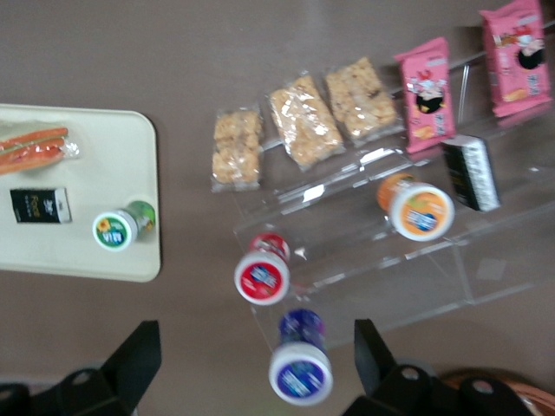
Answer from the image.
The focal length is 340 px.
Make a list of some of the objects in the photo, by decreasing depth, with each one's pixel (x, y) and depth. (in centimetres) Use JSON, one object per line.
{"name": "clear acrylic rack", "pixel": [348, 263], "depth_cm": 51.1}
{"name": "white tray", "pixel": [116, 165], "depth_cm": 50.2}
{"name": "black box", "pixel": [29, 205], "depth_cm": 49.8}
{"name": "wrapped sausage bread", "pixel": [27, 145], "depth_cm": 44.7}
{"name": "pink snack package", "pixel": [425, 69], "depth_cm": 37.8}
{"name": "pink snack package", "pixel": [514, 44], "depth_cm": 36.5}
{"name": "black box", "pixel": [466, 158], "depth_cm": 32.5}

